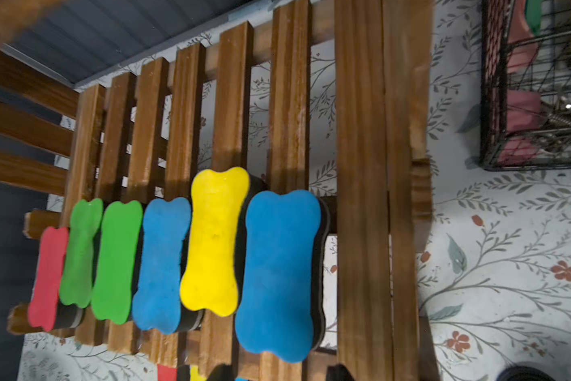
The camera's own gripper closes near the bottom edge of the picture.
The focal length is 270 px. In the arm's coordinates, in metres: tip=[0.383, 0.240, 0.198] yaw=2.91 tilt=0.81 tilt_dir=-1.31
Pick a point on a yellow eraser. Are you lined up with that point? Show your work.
Yellow eraser: at (219, 189)
Spot straight below the gripper: (305, 364)
Offset right in the image ≈ -0.046 m
Offset up in the image ≈ 0.078 m
Image right, in the arm's axes = (cos(yaw), sin(yaw)) = (cos(2.91), sin(2.91)) = (-0.973, 0.230)
Image up, in the arm's axes = (-sin(yaw), cos(yaw)) = (-0.230, -0.973)
Move = offset right · image right + offset up · image up = -0.046 · (-0.973, 0.230) + 0.078 · (-0.230, -0.973) = (0.027, -0.086) m
New position = tip + move = (0.383, 0.240) + (0.027, -0.086) = (0.410, 0.154) m
Length of the move = √(0.027² + (-0.086)²) = 0.090 m
Lined up (within 0.02 m)? 0.090 ≥ 0.02, so no
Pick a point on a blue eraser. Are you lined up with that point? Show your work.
Blue eraser: at (168, 216)
Spot straight below the gripper: (305, 364)
Offset right in the image ≈ -0.084 m
Offset up in the image ≈ 0.068 m
Image right, in the arm's axes = (cos(yaw), sin(yaw)) = (cos(2.91), sin(2.91)) = (-0.973, 0.230)
Image up, in the arm's axes = (-sin(yaw), cos(yaw)) = (-0.230, -0.973)
Move = offset right · image right + offset up · image up = -0.084 · (-0.973, 0.230) + 0.068 · (-0.230, -0.973) = (0.066, -0.085) m
New position = tip + move = (0.383, 0.240) + (0.066, -0.085) = (0.449, 0.155) m
Length of the move = √(0.066² + (-0.085)²) = 0.108 m
Lined up (within 0.02 m)? 0.108 ≥ 0.02, so no
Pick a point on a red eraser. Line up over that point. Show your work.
Red eraser: at (41, 313)
Spot straight below the gripper: (305, 364)
Offset right in the image ≈ -0.207 m
Offset up in the image ≈ 0.012 m
Image right, in the arm's axes = (cos(yaw), sin(yaw)) = (cos(2.91), sin(2.91)) = (-0.973, 0.230)
Image up, in the arm's axes = (-sin(yaw), cos(yaw)) = (-0.230, -0.973)
Move = offset right · image right + offset up · image up = -0.207 · (-0.973, 0.230) + 0.012 · (-0.230, -0.973) = (0.199, -0.059) m
New position = tip + move = (0.383, 0.240) + (0.199, -0.059) = (0.582, 0.181) m
Length of the move = √(0.199² + (-0.059)²) = 0.208 m
Lined up before moving (within 0.02 m)? 0.208 ≥ 0.02, so no
